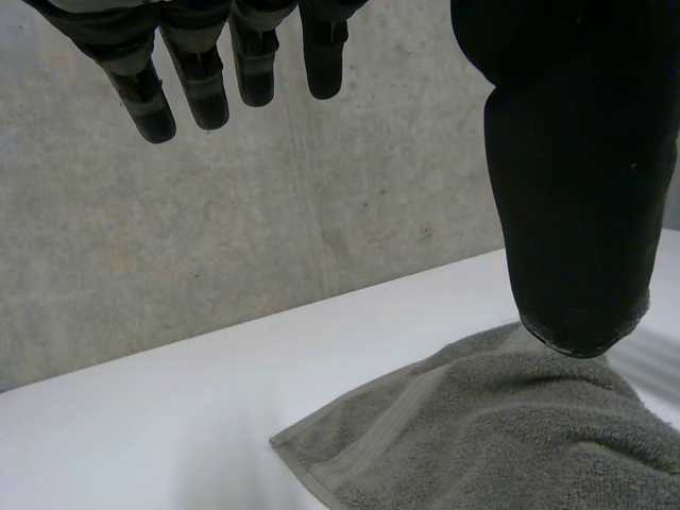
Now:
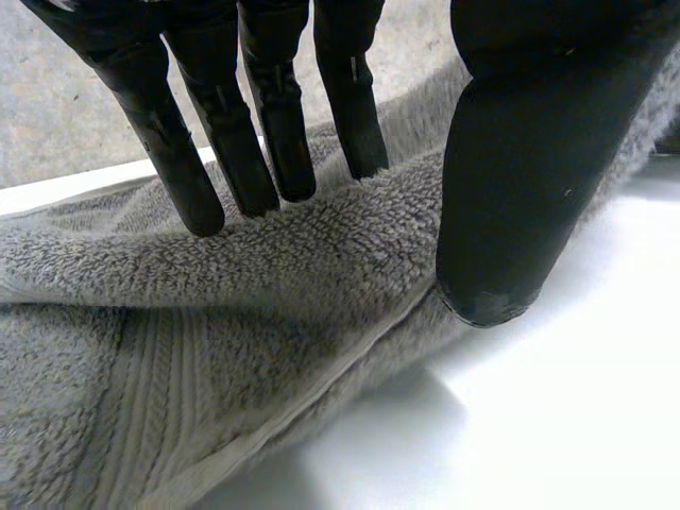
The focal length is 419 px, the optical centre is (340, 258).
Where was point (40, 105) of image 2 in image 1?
[169, 285]
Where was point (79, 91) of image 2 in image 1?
[199, 271]
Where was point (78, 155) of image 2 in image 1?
[194, 322]
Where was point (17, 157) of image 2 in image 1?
[148, 327]
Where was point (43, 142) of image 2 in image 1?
[168, 314]
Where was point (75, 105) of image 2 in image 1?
[195, 282]
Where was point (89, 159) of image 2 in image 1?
[203, 324]
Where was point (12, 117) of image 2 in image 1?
[148, 297]
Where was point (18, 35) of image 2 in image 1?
[159, 235]
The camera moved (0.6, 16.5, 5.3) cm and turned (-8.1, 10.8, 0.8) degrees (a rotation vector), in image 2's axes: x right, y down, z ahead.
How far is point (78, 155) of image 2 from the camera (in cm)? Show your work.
Match in image 1: (194, 322)
Lens distortion: small
Without the rotation = (194, 322) rotated by (8.1, -10.8, -0.8) degrees = (101, 268)
Disparity in y = 268 − 155 = 113 px
Pixels from centre = 268 − 258 = 10 px
Depth = (focal length × move down − pixels from centre × move ahead) / disparity = (419 × 16.5 − 10 × 5.3) / 113 = (6913.5 − 53) / 113 = 6860.5 / 113 = 60.7 cm
